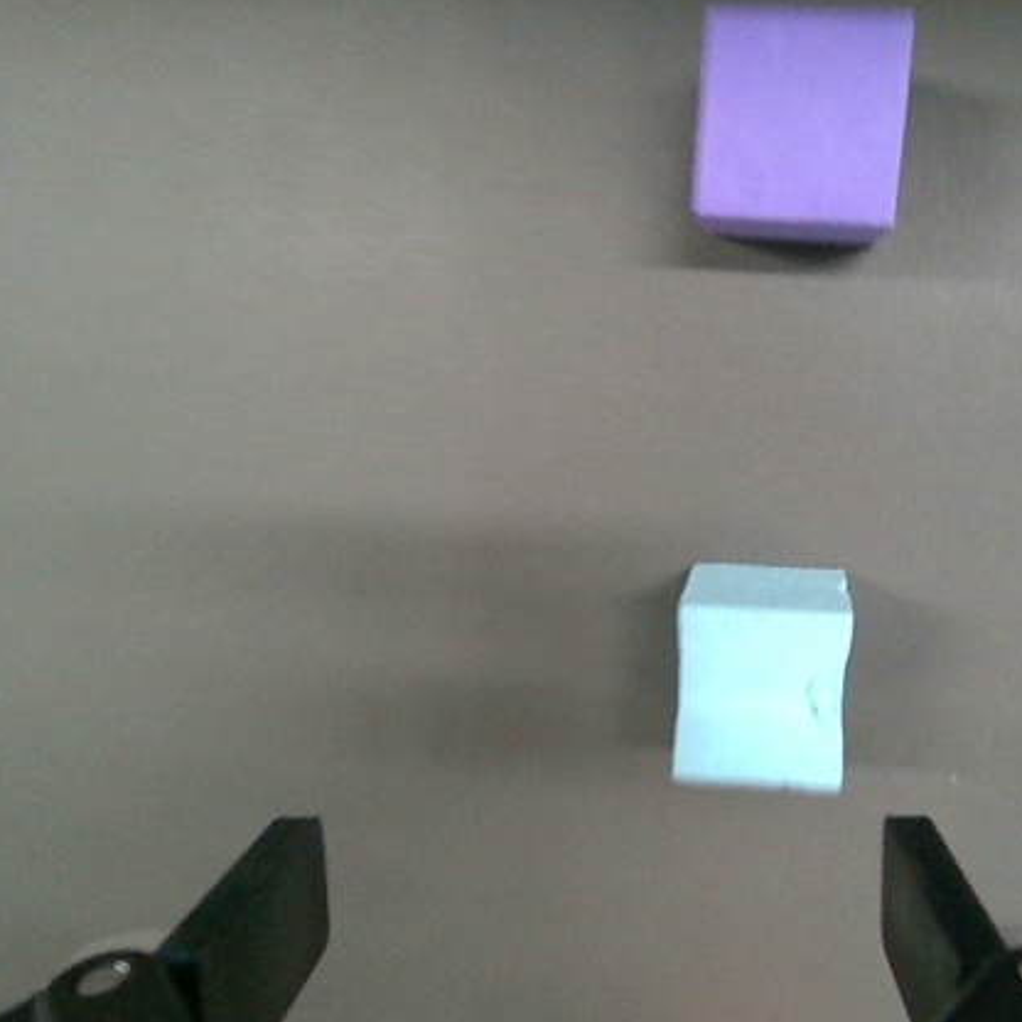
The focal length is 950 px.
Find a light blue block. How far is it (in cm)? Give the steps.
Pixel: (765, 632)
Endpoints: (680, 673), (842, 681)
Size in the image = √((842 - 680)² + (681 - 673)²) = 162 px
Real size ≈ 5.0 cm
Depth = focal length · real size / size in the image = 950 · 5.0 / 162 = 29.3 cm
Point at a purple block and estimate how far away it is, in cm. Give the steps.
Pixel: (802, 82)
Endpoints: (698, 114), (902, 130)
Size in the image = √((902 - 698)² + (130 - 114)²) = 205 px
Real size ≈ 6.1 cm
Depth = focal length · real size / size in the image = 950 · 6.1 / 205 = 28.3 cm
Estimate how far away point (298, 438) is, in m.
0.39
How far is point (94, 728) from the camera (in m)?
0.42
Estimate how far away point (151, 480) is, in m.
0.40
